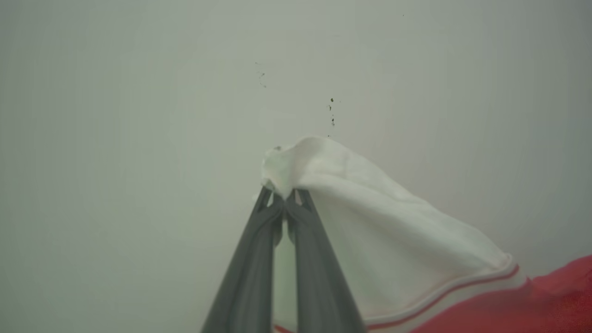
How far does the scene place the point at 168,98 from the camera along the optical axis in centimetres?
42.6

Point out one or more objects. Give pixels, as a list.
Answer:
- pale blank wall (138, 115)
- garment (384, 231)

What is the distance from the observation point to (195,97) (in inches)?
17.25
